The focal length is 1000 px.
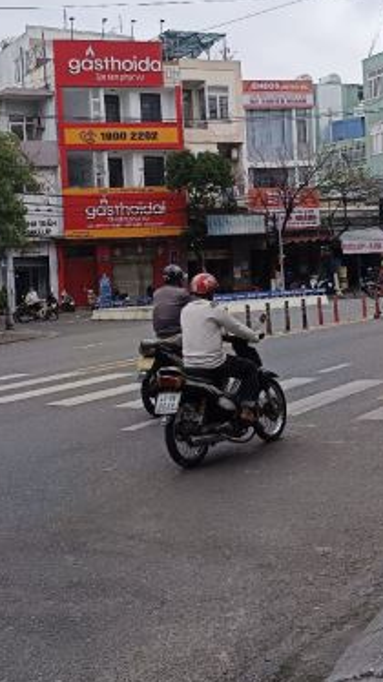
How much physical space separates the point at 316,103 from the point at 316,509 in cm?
5227

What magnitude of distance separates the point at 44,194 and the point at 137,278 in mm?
6967

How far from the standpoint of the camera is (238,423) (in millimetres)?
9026

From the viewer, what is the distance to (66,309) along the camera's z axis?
1732 inches

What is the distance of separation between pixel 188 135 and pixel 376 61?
1257 centimetres

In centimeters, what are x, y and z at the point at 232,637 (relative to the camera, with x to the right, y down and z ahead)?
(19, 139, 481)

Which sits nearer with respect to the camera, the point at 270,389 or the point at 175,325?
the point at 270,389

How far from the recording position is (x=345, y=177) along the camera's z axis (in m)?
50.7

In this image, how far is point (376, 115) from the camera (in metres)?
55.9

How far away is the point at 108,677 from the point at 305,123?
50.9 m

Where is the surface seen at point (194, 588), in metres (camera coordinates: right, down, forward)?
(0.01, 1.33, 5.50)

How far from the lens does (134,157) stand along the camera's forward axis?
48426 millimetres

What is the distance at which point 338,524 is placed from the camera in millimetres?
6732

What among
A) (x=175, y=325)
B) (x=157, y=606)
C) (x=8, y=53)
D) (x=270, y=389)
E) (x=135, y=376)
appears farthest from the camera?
(x=8, y=53)

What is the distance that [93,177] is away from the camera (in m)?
47.5

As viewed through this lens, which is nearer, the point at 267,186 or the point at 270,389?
the point at 270,389

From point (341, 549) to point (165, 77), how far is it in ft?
146

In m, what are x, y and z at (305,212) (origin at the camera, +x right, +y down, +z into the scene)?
(5.80, -6.55, 50.42)

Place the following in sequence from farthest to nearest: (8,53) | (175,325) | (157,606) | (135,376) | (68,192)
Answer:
(8,53) > (68,192) > (135,376) > (175,325) > (157,606)

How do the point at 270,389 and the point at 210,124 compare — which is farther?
the point at 210,124

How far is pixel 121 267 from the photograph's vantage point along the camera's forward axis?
159ft

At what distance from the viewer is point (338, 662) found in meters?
4.36

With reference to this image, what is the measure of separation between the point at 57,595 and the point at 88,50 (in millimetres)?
44227
